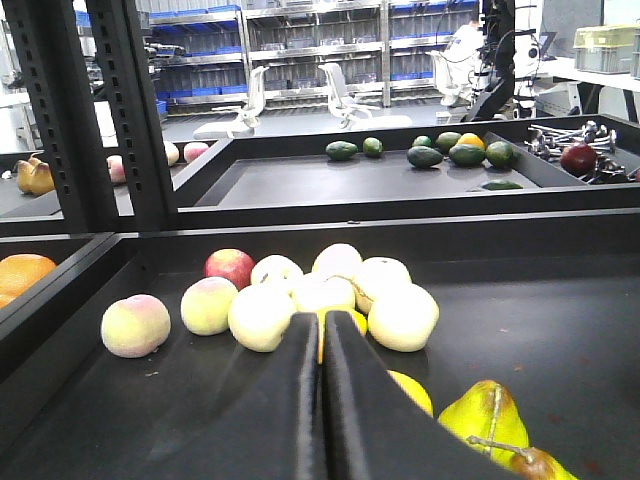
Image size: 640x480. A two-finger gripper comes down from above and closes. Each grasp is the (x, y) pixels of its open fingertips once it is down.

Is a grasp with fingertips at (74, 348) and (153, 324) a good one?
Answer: No

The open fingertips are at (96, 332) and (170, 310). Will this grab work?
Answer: Yes

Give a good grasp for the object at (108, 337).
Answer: [[98, 338], [170, 311]]

